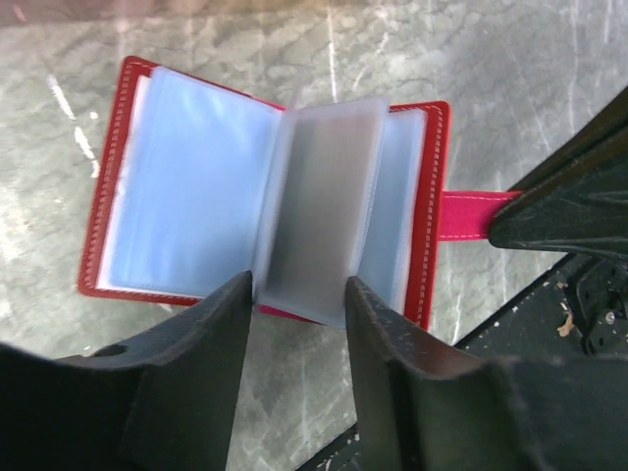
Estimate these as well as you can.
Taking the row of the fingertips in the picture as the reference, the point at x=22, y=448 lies below it.
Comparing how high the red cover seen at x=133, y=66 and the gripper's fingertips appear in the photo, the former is higher.
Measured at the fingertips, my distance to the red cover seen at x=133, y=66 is 0.119 m.
